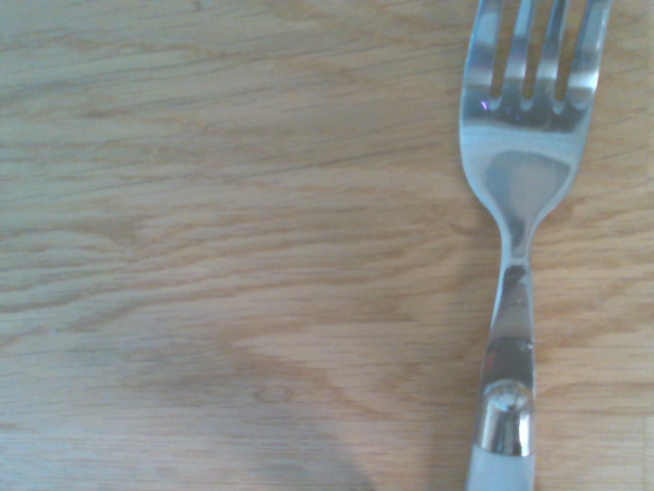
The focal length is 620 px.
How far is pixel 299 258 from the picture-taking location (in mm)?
145

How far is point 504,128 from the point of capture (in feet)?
0.445

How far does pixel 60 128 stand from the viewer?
146 millimetres

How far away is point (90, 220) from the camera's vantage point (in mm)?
147

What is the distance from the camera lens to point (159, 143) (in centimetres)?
14.5

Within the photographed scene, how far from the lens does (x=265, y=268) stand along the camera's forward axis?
0.479 ft

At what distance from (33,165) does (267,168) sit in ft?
0.181

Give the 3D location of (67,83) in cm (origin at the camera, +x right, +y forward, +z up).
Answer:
(-6.0, 14.4, 3.6)

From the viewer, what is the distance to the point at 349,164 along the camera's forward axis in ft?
0.466

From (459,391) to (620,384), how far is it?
3.6cm

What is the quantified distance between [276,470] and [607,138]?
4.26 inches

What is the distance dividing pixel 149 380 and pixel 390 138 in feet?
0.267

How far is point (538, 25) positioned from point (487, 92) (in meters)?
0.018

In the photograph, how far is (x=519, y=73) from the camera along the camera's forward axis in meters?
0.136

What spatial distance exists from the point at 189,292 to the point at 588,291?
0.302 ft

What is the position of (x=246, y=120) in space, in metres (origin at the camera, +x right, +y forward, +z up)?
(-0.019, 0.143, 0.027)

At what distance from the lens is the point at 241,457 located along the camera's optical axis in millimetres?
151

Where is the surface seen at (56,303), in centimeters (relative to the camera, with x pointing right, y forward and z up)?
(-6.5, 15.0, -1.5)
